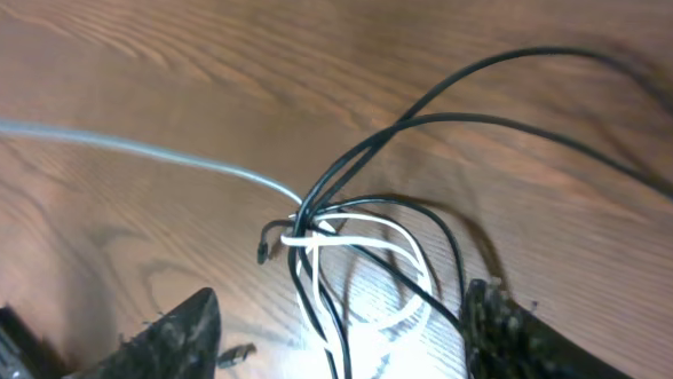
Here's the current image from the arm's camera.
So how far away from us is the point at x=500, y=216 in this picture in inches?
9.9 inches
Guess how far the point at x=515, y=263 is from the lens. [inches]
9.7 inches
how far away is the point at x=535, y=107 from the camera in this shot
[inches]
9.9 inches
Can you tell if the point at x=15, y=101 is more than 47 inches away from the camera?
no
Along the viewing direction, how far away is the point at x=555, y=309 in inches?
9.2 inches
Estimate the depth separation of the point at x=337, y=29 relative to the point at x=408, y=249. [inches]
1.9 inches
